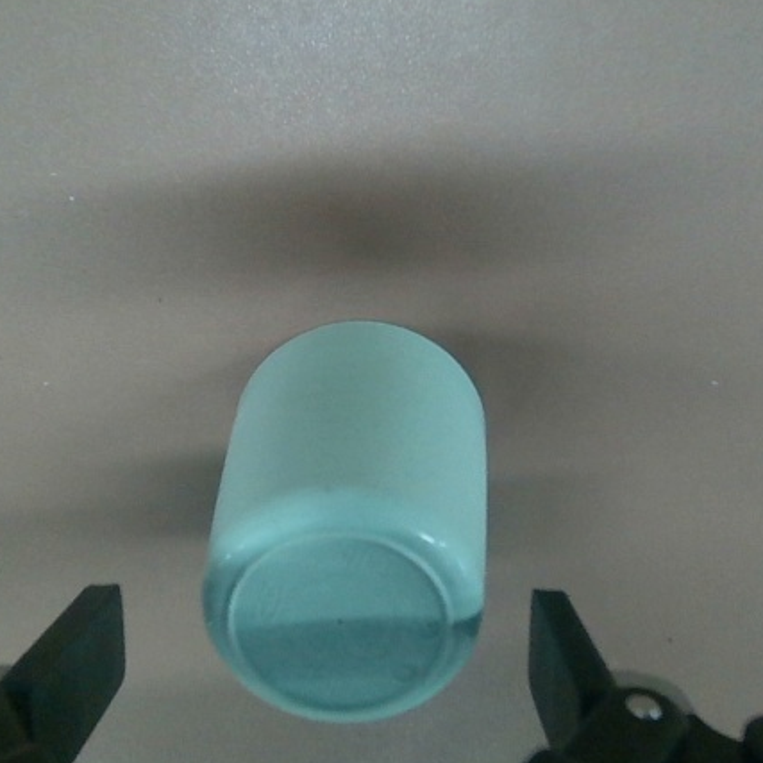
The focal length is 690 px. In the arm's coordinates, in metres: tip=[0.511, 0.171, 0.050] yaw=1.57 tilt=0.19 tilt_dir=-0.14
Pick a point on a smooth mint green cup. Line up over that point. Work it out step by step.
Smooth mint green cup: at (345, 574)
Going straight down, the gripper lands at: (334, 606)
Offset right in the image ≈ 0.005 m
Offset up in the image ≈ 0.028 m
Image right, in the arm's axes = (cos(yaw), sin(yaw)) = (cos(1.57), sin(1.57)) = (0.001, 1.000)
Image up, in the arm's axes = (-sin(yaw), cos(yaw)) = (-1.000, 0.001)
Move = offset right × image right + offset up × image up = 0.005 × (0.001, 1.000) + 0.028 × (-1.000, 0.001) = (-0.028, 0.005) m
New position = tip + move = (0.511, 0.171) + (-0.028, 0.005) = (0.483, 0.176) m
Length of the move = √((-0.028)² + 0.005²) = 0.028 m
Lined up to begin with (within 0.02 m)? 0.028 ≥ 0.02, so no
